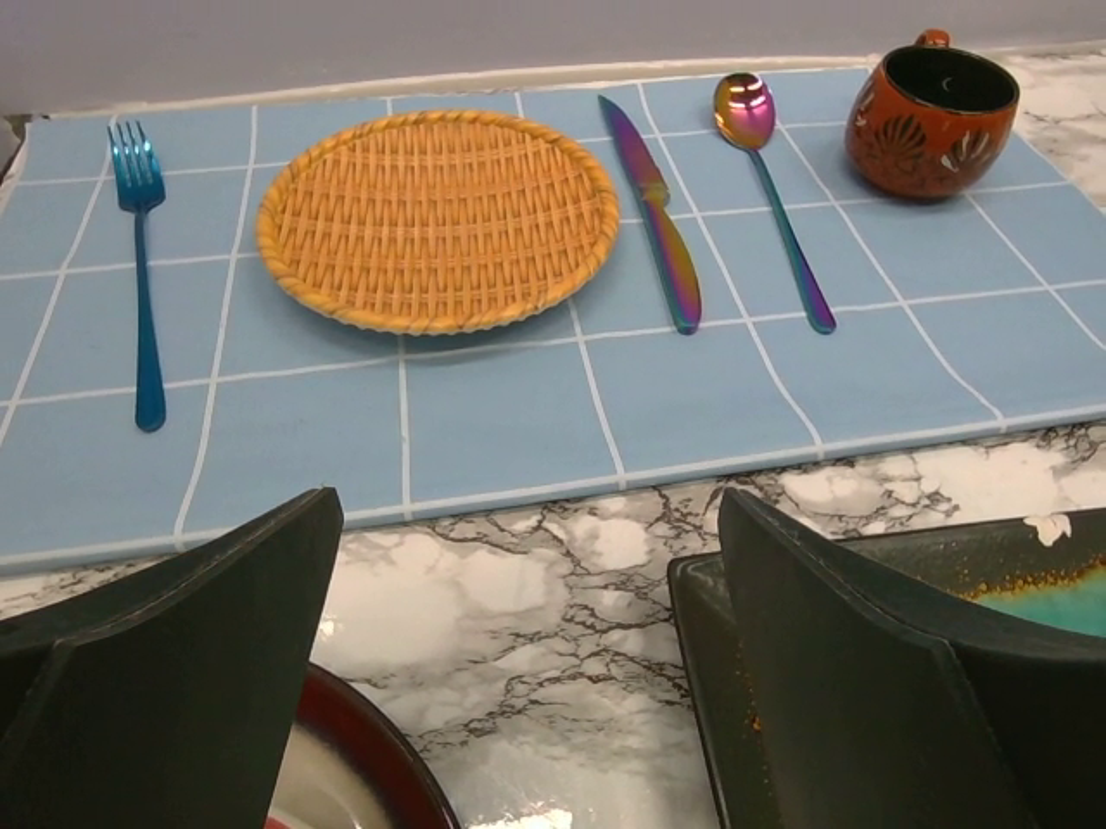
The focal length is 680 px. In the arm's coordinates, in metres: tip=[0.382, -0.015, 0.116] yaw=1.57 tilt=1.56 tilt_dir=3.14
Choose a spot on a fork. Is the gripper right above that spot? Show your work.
Fork: at (140, 185)
Going straight down, the gripper lands at: (535, 667)
Error right in the picture ≈ -0.221 m
Error up in the picture ≈ 0.253 m
Picture right, in the arm's axes = (cos(yaw), sin(yaw)) = (cos(1.57), sin(1.57)) = (0.001, 1.000)
Picture up, in the arm's axes = (-sin(yaw), cos(yaw)) = (-1.000, 0.001)
Move = error right × picture right + error up × picture up = -0.221 × (0.001, 1.000) + 0.253 × (-1.000, 0.001) = (-0.253, -0.221) m
New position = tip + move = (0.382, -0.015) + (-0.253, -0.221) = (0.129, -0.236) m
Distance to move = √((-0.253)² + (-0.221)²) = 0.336 m
Lined up (within 0.02 m)? 0.336 ≥ 0.02, so no
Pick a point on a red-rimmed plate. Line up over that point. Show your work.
Red-rimmed plate: at (351, 772)
Going straight down, the gripper lands at: (535, 667)
Error right in the picture ≈ -0.053 m
Error up in the picture ≈ -0.035 m
Picture right, in the arm's axes = (cos(yaw), sin(yaw)) = (cos(1.57), sin(1.57)) = (0.001, 1.000)
Picture up, in the arm's axes = (-sin(yaw), cos(yaw)) = (-1.000, 0.001)
Move = error right × picture right + error up × picture up = -0.053 × (0.001, 1.000) + (-0.035) × (-1.000, 0.001) = (0.035, -0.053) m
New position = tip + move = (0.382, -0.015) + (0.035, -0.053) = (0.417, -0.068) m
Distance to move = √(0.035² + (-0.053)²) = 0.064 m
Lined up before moving (within 0.02 m)? 0.064 ≥ 0.02, so no
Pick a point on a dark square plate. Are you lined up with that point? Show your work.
Dark square plate: at (996, 556)
Going straight down, the gripper lands at: (535, 667)
Error right in the picture ≈ 0.157 m
Error up in the picture ≈ 0.029 m
Picture right, in the arm's axes = (cos(yaw), sin(yaw)) = (cos(1.57), sin(1.57)) = (0.001, 1.000)
Picture up, in the arm's axes = (-sin(yaw), cos(yaw)) = (-1.000, 0.001)
Move = error right × picture right + error up × picture up = 0.157 × (0.001, 1.000) + 0.029 × (-1.000, 0.001) = (-0.029, 0.157) m
New position = tip + move = (0.382, -0.015) + (-0.029, 0.157) = (0.353, 0.142) m
Distance to move = √((-0.029)² + 0.157²) = 0.160 m
Lined up (within 0.02 m)? 0.160 ≥ 0.02, so no
